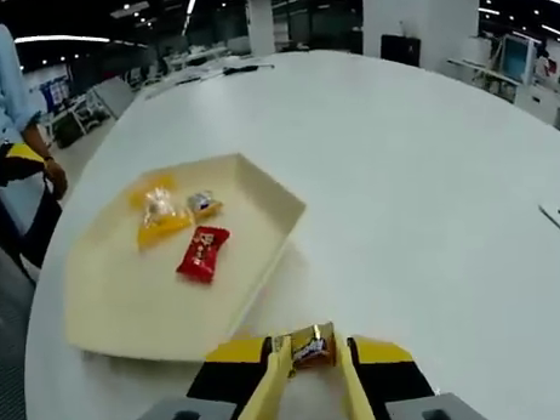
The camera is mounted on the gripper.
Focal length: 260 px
1. what is distance of the spot at pixel (223,13) to the camera
[cm]
432.4 centimetres.
2. Can you tell me which is farther away, the spot at pixel (446,333) or the spot at pixel (247,80)?
The spot at pixel (247,80).
3. Estimate the camera's range to the spot at pixel (212,17). [cm]
431.5 centimetres.
4. Which is at less depth: the spot at pixel (473,363) or the spot at pixel (455,38)?
The spot at pixel (473,363).
5. Determine whether the spot at pixel (270,183) is located at a distance greater than 52 centimetres from the camera.
No.
6. Give me the direct distance from the spot at pixel (446,333) to the spot at pixel (223,13). [cm]
623.7 centimetres.
7. What's the 3D distance the spot at pixel (473,363) to the spot at pixel (270,183) in cm?
19.8 centimetres.
